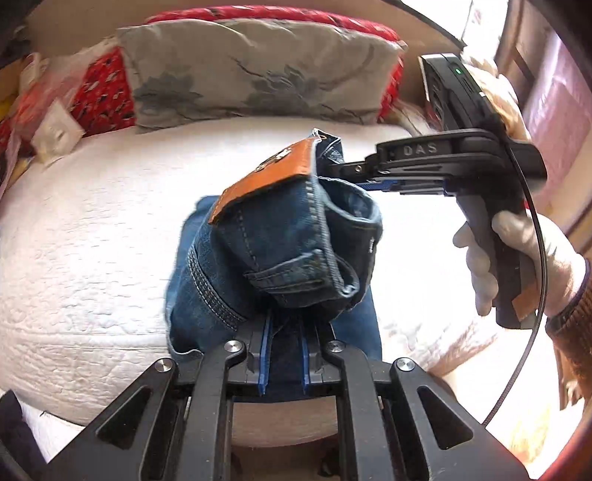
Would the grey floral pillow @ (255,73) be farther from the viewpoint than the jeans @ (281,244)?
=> yep
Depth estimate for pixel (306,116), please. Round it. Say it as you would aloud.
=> fifty-one centimetres
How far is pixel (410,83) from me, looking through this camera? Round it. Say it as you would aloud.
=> seventy-eight centimetres
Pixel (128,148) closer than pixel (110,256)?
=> nope
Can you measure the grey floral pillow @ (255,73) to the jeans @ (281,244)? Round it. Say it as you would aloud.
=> forty-seven centimetres
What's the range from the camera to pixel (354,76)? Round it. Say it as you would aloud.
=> forty-two centimetres
